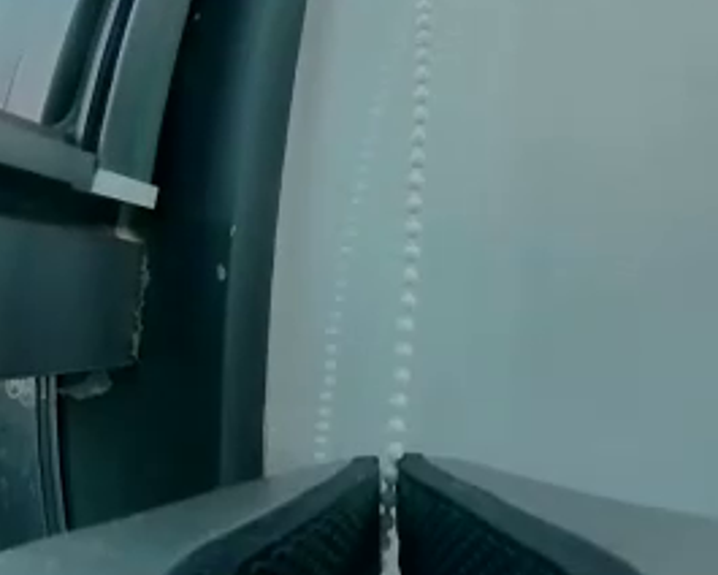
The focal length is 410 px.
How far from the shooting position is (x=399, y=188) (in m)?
0.192

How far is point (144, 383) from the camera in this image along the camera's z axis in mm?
189

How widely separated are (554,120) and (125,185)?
195mm

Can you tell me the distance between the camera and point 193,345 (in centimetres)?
18.0

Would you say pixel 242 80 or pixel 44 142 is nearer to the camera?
pixel 44 142

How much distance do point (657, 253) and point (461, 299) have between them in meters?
0.090

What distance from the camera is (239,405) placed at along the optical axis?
0.597 feet

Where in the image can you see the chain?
(410, 253)

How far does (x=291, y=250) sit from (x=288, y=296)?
2.3 cm

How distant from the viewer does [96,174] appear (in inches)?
5.63

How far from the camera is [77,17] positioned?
149mm

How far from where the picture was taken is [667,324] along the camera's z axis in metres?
0.150

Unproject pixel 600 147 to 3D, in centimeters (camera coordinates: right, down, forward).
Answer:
(11.1, -6.4, 16.4)

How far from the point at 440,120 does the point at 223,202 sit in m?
0.110

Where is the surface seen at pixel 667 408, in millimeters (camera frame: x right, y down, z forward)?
(135, 55, 149)

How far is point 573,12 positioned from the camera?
16.5cm

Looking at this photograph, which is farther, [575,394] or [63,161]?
[575,394]

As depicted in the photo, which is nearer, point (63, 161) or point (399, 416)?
point (63, 161)
